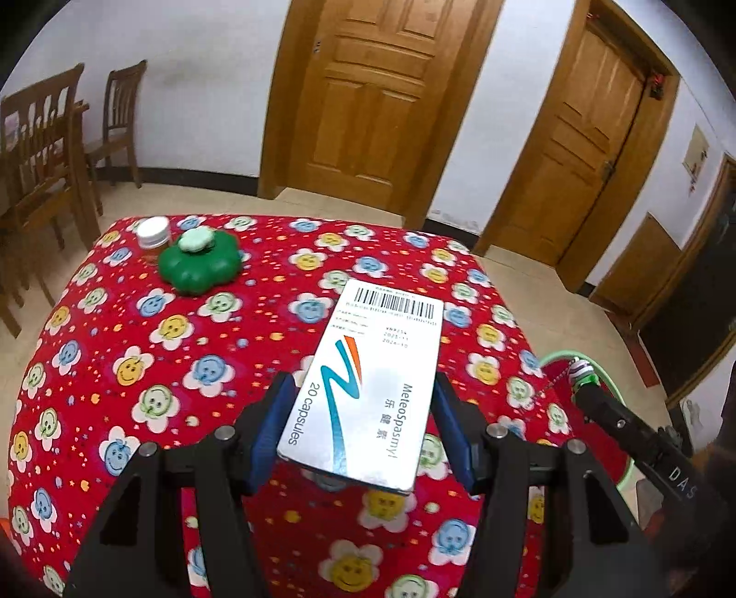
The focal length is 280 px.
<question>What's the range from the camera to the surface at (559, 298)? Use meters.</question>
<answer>That's 1.597 meters.</answer>
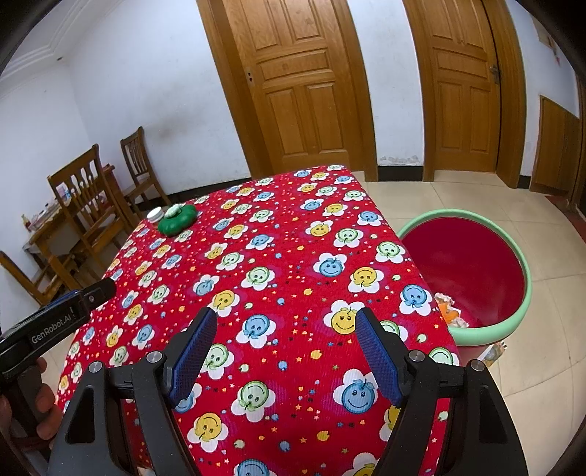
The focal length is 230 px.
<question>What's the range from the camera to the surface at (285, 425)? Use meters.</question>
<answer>That's 0.137 meters.</answer>
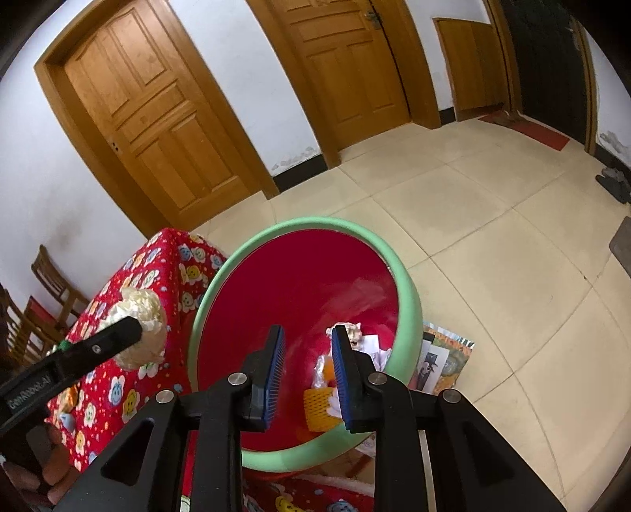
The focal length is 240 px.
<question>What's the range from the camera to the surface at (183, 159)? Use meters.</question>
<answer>That's 1.372 meters.</answer>
